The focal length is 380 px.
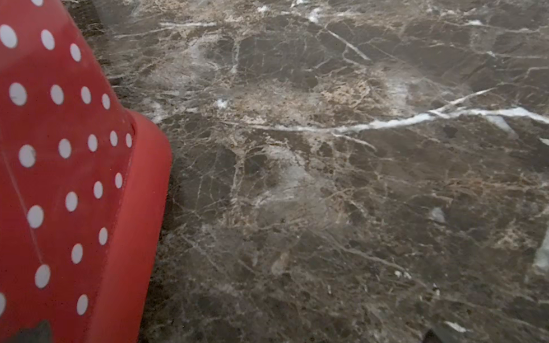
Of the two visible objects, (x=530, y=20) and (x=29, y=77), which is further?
(x=530, y=20)

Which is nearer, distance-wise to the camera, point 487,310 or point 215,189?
point 487,310

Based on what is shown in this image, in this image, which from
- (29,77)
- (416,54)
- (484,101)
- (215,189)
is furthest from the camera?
(416,54)

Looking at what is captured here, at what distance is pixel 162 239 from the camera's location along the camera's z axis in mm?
194

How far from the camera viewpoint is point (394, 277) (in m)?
0.186

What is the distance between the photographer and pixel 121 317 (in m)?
0.142

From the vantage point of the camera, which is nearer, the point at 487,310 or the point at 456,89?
the point at 487,310

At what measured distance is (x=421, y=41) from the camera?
0.911 ft

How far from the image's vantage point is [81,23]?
29.6cm

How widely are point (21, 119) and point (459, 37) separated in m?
0.282

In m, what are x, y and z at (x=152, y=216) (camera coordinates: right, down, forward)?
(-0.057, 0.019, 0.169)

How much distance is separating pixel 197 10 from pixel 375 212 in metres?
0.213

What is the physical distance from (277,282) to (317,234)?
0.031 metres

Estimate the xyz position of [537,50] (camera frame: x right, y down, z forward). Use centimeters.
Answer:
(17.6, -7.8, 27.2)

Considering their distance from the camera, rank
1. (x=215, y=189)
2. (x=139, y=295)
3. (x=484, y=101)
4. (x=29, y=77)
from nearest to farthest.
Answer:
(x=29, y=77) < (x=139, y=295) < (x=215, y=189) < (x=484, y=101)

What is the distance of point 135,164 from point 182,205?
44mm

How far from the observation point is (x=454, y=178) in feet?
0.709

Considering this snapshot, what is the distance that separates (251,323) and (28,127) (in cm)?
11.9

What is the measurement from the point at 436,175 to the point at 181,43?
195 millimetres

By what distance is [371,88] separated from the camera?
0.828 ft

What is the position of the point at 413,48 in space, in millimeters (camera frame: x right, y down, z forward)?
(96, -83, 274)

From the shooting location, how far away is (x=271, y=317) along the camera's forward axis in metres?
0.175

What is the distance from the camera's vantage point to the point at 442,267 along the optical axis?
0.620 ft
